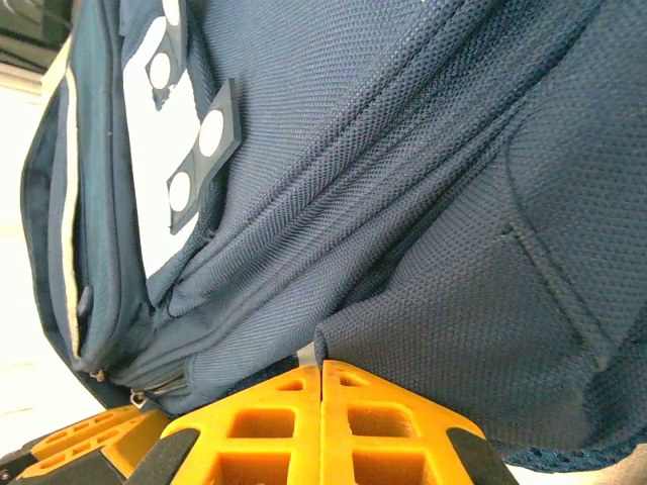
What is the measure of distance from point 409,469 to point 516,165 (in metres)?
0.051

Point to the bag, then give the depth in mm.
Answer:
(403, 152), 77 mm

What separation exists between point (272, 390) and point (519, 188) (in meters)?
0.058

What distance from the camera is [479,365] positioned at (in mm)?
75

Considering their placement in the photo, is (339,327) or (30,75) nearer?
(339,327)

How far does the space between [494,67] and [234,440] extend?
0.074m

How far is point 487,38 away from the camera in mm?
67

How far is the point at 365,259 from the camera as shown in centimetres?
8.6

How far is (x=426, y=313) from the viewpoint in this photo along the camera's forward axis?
0.076 metres

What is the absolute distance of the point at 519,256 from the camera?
6.6 centimetres

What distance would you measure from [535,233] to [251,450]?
5.6 cm

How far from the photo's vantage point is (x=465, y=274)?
0.071m

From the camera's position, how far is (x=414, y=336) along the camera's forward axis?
0.078 metres

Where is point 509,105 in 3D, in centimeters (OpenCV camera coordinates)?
(3.2, -2.3, 6.8)

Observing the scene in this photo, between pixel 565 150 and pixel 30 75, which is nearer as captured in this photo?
pixel 565 150

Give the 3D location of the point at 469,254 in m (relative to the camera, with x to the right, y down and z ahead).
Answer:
(0.026, 0.002, 0.070)

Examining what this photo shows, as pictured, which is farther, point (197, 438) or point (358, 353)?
point (358, 353)

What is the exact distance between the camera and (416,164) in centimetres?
7.6
